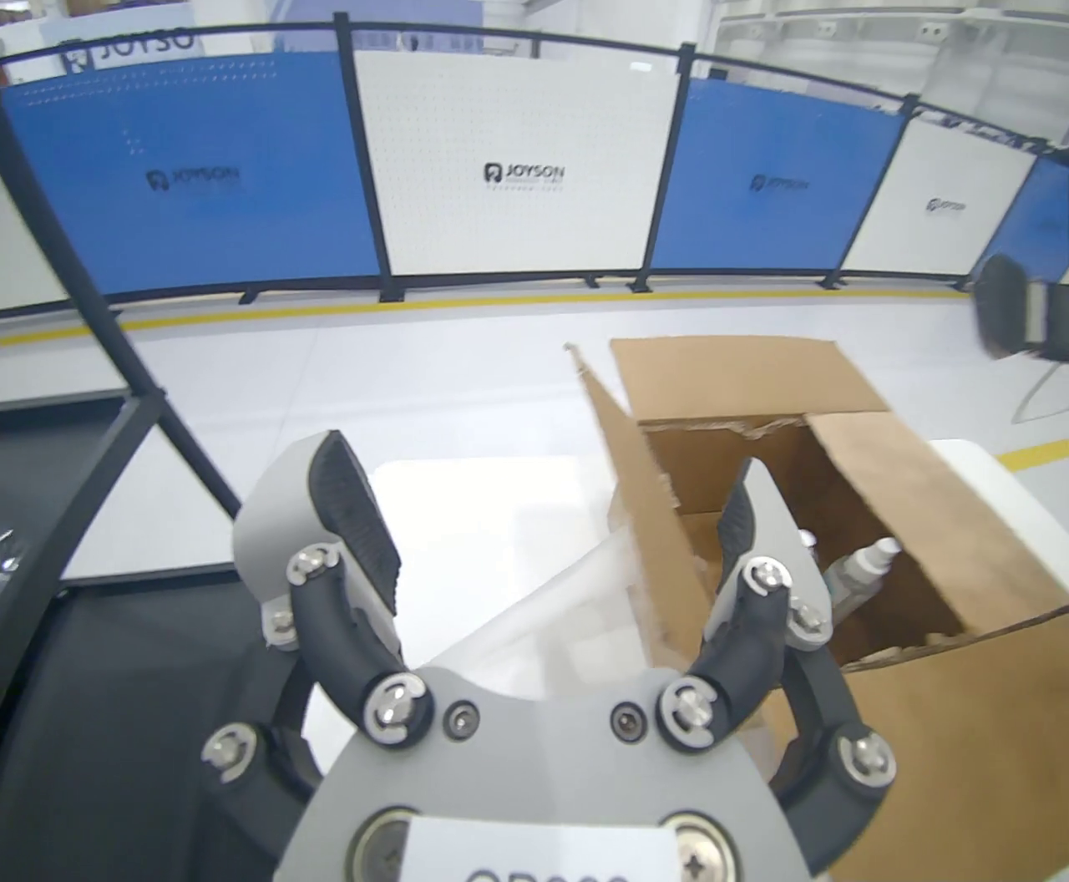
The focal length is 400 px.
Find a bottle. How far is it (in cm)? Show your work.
Pixel: (855, 577)
Edges: (844, 556), (874, 594)
Size in pixels = √((874 − 844)² + (594 − 556)²) = 48 px
True size ≈ 4.1 cm
Depth = focal length × true size / size in pixels = 400 × 4.1 / 48 = 34.2 cm
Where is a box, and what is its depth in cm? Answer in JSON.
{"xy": [948, 733], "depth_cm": 19.5}
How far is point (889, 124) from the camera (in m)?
1.97
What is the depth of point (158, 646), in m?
0.54
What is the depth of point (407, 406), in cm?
153.0
